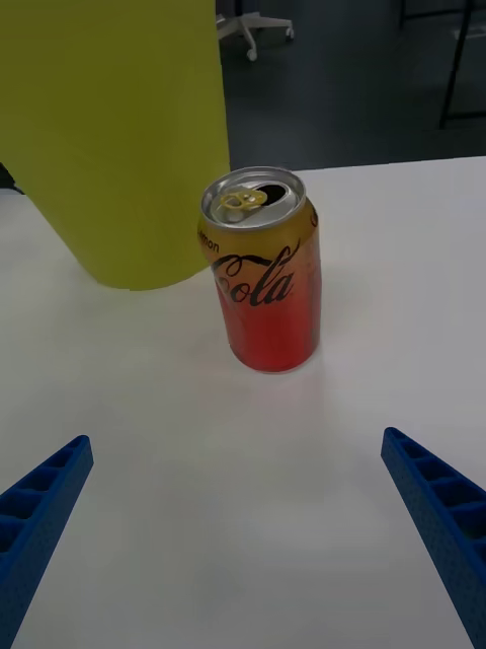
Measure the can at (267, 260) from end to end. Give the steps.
True size ≈ 12.4 cm
Opposite edges: (241, 170), (298, 364)
Apparent size = √((298 - 241)² + (364 - 170)²) = 202 px
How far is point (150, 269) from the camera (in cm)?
33.0
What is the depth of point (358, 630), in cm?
17.1
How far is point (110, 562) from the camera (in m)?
0.207
